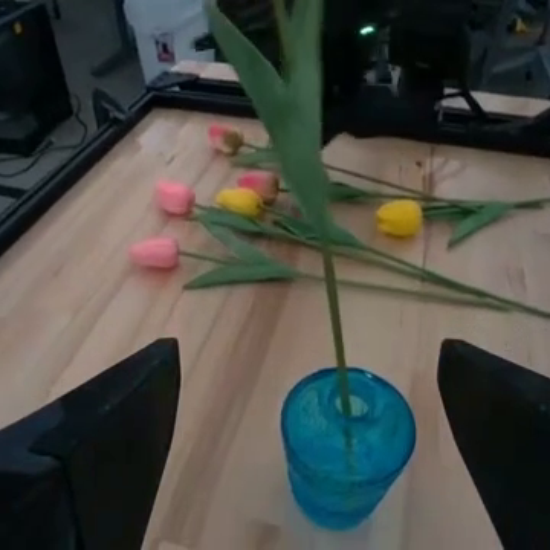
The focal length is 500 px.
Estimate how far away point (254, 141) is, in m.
0.640
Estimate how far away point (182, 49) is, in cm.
243.0
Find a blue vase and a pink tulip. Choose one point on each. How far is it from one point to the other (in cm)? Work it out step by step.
Blue vase: pixel (349, 451), depth ≈ 25.0 cm
Pink tulip: pixel (155, 252), depth ≈ 44.2 cm
Offset in the image plane ≈ 18.1 cm
Depth offset = 44.2 − 25.0 = 19.2 cm
Straight-line distance = √(offset in the image plane² + depth offset²) = √(18.1² + 19.2²) = 26.4 cm
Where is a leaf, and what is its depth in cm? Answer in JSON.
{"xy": [494, 211], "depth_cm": 52.2}
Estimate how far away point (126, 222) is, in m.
0.512
